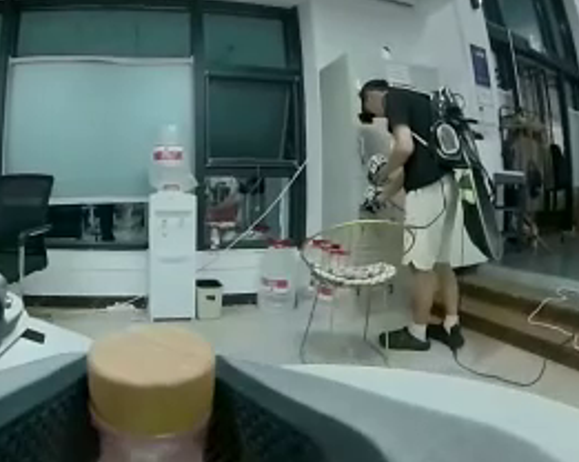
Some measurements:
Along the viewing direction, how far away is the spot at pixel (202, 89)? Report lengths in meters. Depth: 2.638 m.
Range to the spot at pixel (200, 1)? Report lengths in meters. It's 2.532 m away.
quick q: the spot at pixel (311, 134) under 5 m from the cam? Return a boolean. True
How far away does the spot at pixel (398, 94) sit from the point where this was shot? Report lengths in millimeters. It's about 1806 mm away.
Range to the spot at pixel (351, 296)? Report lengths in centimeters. Estimated at 250.6 cm.
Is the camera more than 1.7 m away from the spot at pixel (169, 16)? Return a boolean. True
